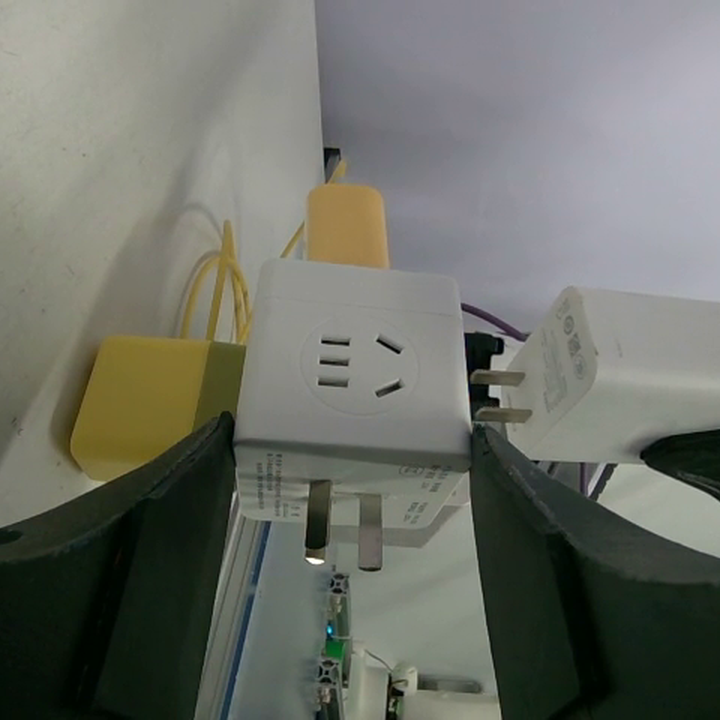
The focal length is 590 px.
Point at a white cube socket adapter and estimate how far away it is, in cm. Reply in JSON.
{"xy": [353, 404], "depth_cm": 14.4}
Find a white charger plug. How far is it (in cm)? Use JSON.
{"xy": [623, 371], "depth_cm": 14.2}
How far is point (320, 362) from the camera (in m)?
0.15
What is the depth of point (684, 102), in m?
0.59
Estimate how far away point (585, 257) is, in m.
0.74
